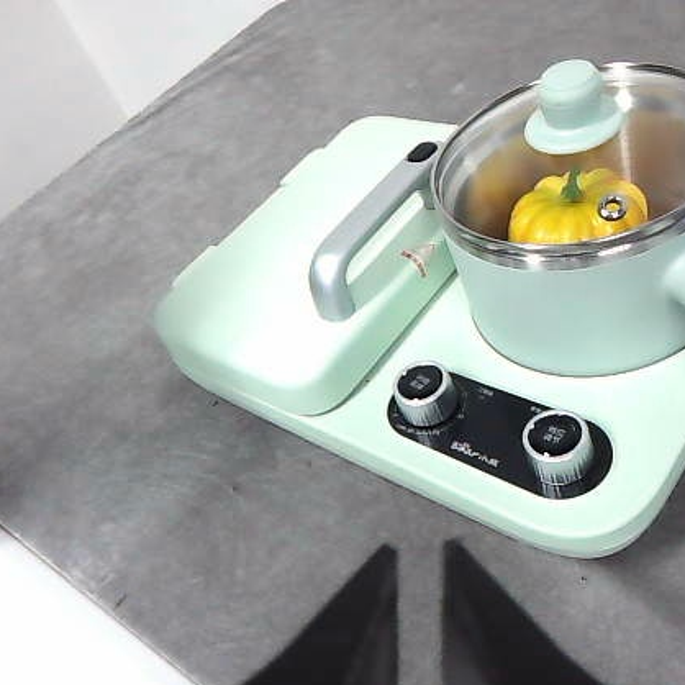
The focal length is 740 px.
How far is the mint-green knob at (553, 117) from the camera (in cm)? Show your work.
Physical size ≈ 4.4 cm
Edges: (525, 133), (602, 90)
Size in pixels = √((602 − 525)² + (133 − 90)²) = 88 px
Depth = focal length × physical size ÷ size in pixels = 740 × 4.4 ÷ 88 = 37.0 cm
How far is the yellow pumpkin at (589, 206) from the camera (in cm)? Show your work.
Physical size ≈ 7.7 cm
Edges: (513, 206), (646, 206)
Size in pixels = 646 − 513 = 133 px
Depth = focal length × physical size ÷ size in pixels = 740 × 7.7 ÷ 133 = 42.8 cm
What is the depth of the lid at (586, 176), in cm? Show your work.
Physical size ≈ 10.1 cm
Edges: (586, 63), (586, 266)
Size in pixels = 266 − 63 = 203 px
Depth = focal length × physical size ÷ size in pixels = 740 × 10.1 ÷ 203 = 36.8 cm
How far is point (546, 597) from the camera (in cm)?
38.7
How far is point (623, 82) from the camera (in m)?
0.41
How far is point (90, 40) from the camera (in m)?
1.43
